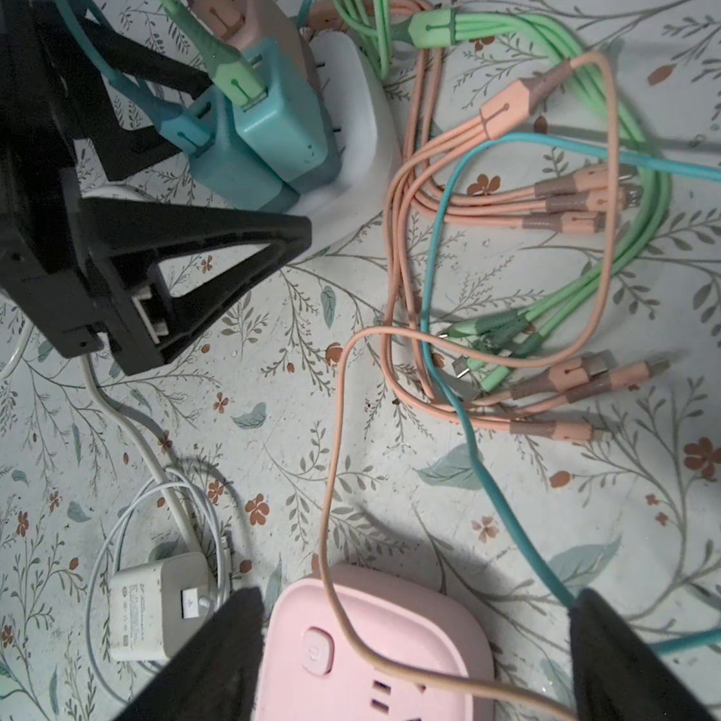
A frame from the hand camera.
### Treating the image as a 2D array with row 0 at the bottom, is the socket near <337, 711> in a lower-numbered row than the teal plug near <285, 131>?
yes

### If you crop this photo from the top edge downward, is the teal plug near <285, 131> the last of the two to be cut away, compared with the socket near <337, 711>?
no

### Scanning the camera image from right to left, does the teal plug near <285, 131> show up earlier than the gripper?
no

